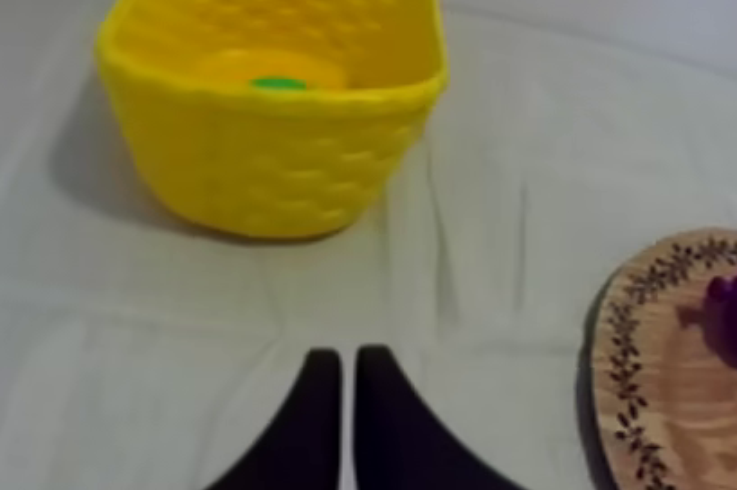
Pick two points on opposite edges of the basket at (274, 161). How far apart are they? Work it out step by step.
Physical span: about 18.2 cm
Edges: (97, 63), (438, 97)
Apparent span = sqrt((438 - 97)^2 + (97 - 63)^2) = 343 px
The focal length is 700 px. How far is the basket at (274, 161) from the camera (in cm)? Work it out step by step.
Depth = focal length * physical span / apparent span = 700 * 18.2 / 343 = 37.1 cm
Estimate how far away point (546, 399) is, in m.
0.372
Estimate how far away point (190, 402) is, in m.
0.350
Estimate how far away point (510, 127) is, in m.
0.551
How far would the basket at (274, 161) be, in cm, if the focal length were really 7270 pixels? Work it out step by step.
Depth = focal length * physical span / apparent span = 7270 * 18.2 / 343 = 385.8 cm
